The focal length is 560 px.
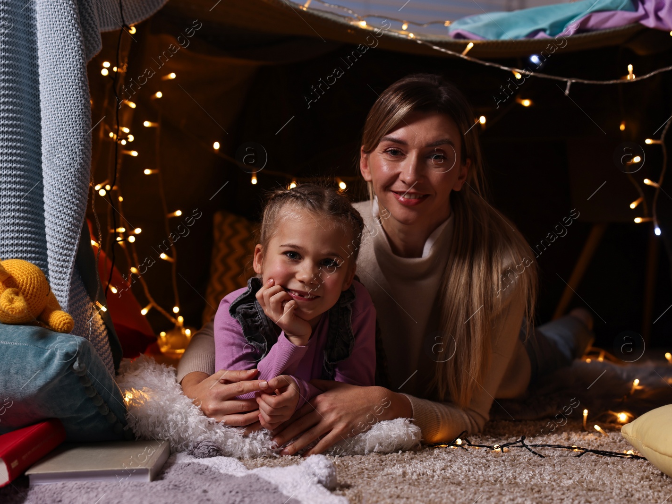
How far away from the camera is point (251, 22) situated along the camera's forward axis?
1414mm

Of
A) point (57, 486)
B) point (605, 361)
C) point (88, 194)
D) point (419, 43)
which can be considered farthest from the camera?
point (605, 361)

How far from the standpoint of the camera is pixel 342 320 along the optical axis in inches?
40.5

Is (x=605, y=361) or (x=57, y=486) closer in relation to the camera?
(x=57, y=486)

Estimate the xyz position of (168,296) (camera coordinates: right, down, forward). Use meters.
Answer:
(-0.51, 0.14, 1.71)

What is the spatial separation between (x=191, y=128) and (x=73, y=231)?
0.81 m

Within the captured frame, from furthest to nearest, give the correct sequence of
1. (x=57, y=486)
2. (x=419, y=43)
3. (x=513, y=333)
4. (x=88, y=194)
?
1. (x=419, y=43)
2. (x=513, y=333)
3. (x=88, y=194)
4. (x=57, y=486)

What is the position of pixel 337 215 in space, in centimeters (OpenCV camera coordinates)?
(0, -7, 100)

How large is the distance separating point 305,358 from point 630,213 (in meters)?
1.32

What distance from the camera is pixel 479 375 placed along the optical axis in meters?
1.14

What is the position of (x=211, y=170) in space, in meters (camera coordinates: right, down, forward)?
(-0.39, -0.25, 1.75)

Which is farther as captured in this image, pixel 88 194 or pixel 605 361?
pixel 605 361

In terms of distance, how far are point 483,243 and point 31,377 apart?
34.4 inches

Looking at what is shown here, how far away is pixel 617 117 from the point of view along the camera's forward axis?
1.68m

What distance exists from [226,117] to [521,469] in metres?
1.29

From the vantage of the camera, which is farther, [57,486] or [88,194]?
[88,194]

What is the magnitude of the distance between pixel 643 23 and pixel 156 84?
4.23 ft

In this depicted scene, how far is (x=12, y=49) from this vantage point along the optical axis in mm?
972

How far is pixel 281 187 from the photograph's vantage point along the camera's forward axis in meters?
1.18

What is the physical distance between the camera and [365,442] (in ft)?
3.14

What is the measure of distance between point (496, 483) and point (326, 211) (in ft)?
1.70

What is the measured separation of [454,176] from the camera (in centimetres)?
116

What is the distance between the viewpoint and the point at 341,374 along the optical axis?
1025 millimetres
